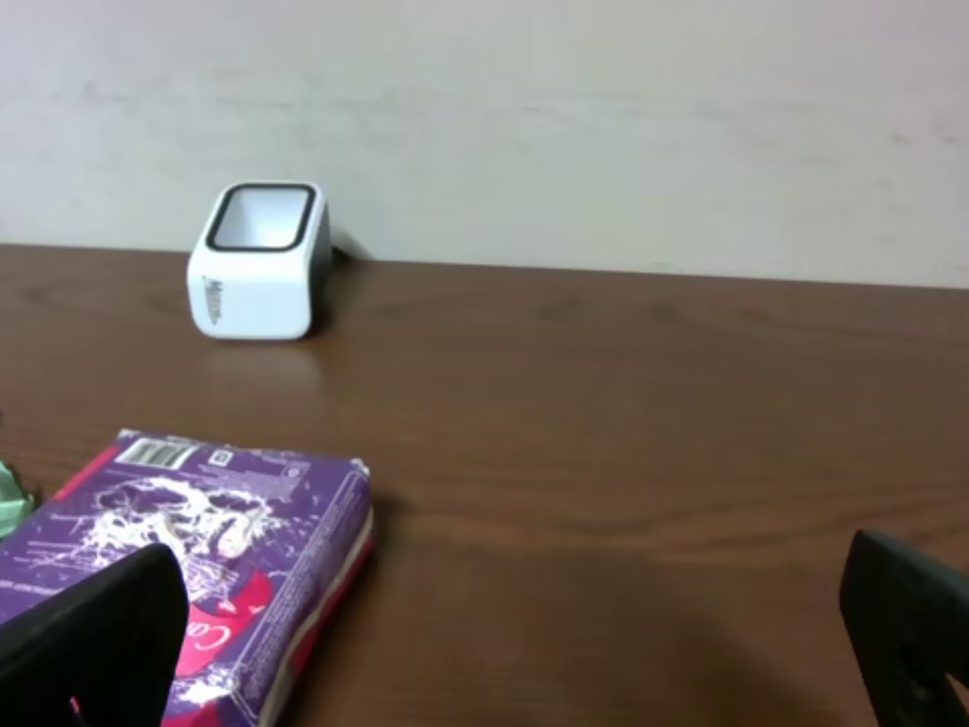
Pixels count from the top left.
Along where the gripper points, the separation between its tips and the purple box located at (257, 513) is 133mm.
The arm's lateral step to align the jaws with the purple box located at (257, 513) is 95mm left.
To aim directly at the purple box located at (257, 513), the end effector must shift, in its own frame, down.
